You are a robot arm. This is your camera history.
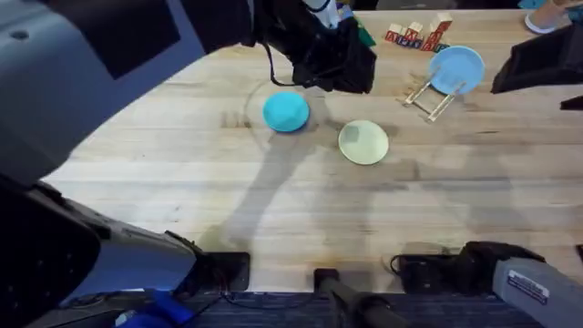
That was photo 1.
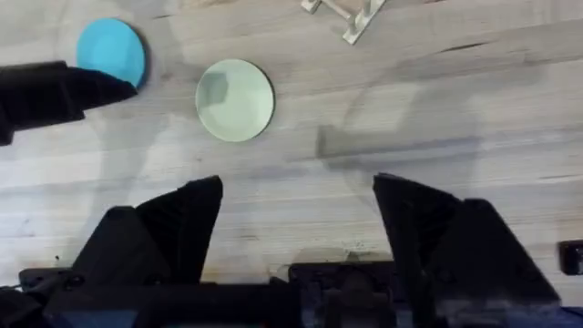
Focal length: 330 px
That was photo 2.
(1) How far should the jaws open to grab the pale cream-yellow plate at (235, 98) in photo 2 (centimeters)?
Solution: around 11.9 centimeters
